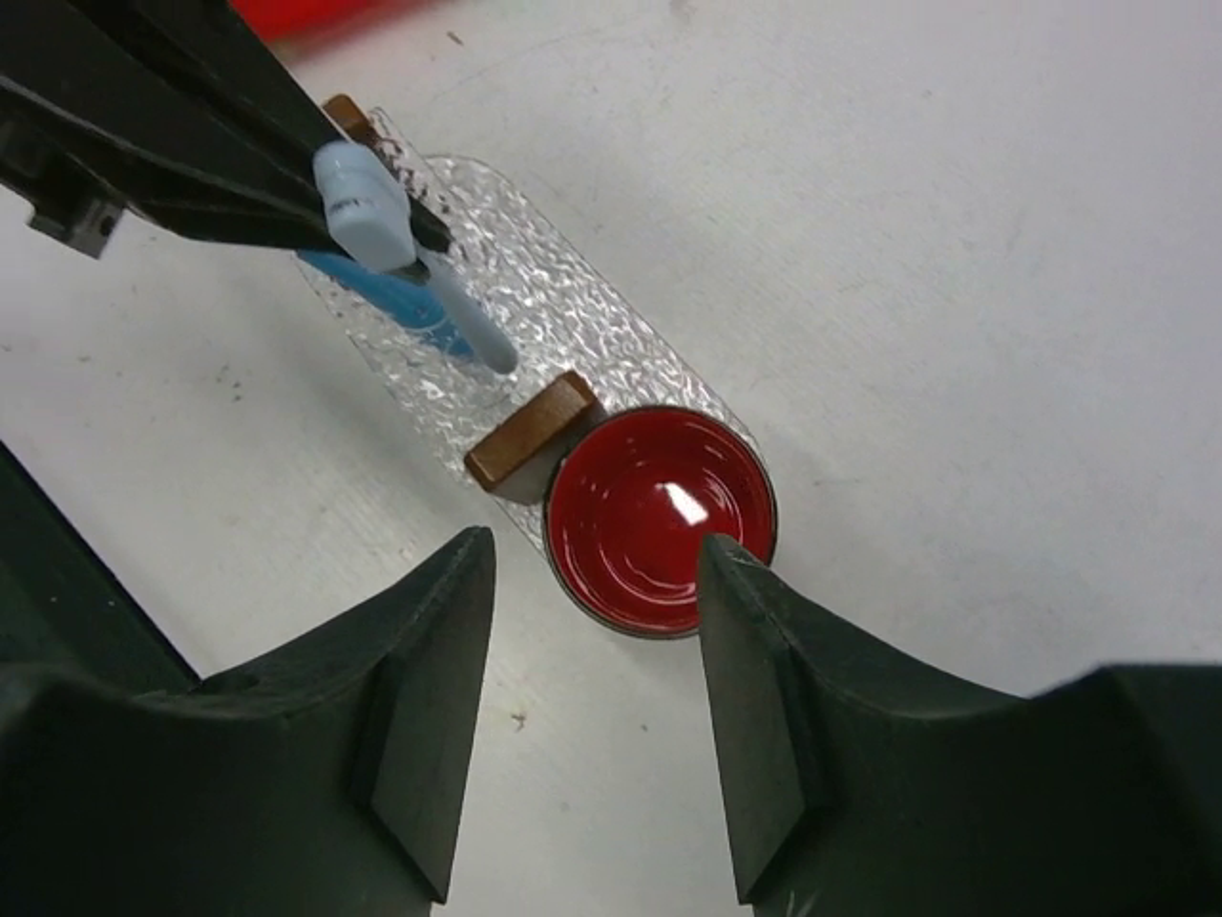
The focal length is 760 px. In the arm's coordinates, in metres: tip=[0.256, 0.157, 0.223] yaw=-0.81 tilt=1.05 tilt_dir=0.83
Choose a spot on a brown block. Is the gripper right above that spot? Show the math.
Brown block: at (516, 459)
Where the gripper would land: (654, 574)
Gap right in the image: about -0.051 m
Gap up in the image: about 0.044 m
Image right, in the arm's axes = (cos(yaw), sin(yaw)) = (cos(-0.81), sin(-0.81)) = (0.689, -0.724)
Image up, in the arm's axes = (-sin(yaw), cos(yaw)) = (0.724, 0.689)
Move = gap right * image right + gap up * image up = -0.051 * (0.689, -0.724) + 0.044 * (0.724, 0.689) = (-0.003, 0.067) m
Goal = tip + move = (0.256, 0.157) + (-0.003, 0.067) = (0.253, 0.224) m
Length of the move = sqrt((-0.003)^2 + 0.067^2) = 0.067 m
Lined up (within 0.02 m)? 0.067 >= 0.02, so no
